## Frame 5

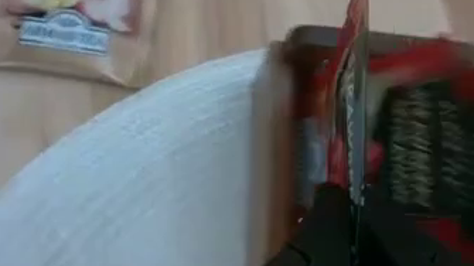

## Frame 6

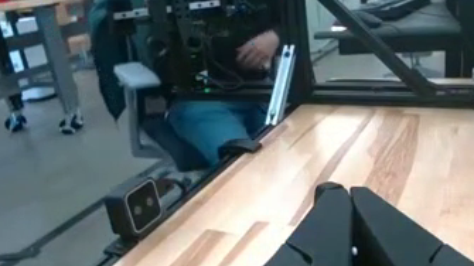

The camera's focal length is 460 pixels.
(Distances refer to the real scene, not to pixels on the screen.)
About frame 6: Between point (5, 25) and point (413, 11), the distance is 314 cm.
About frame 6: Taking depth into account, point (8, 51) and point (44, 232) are 187 cm apart.
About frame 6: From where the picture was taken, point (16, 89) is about 361 cm away.
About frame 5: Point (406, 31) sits 22 cm from the camera.
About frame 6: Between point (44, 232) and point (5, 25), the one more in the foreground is point (44, 232).
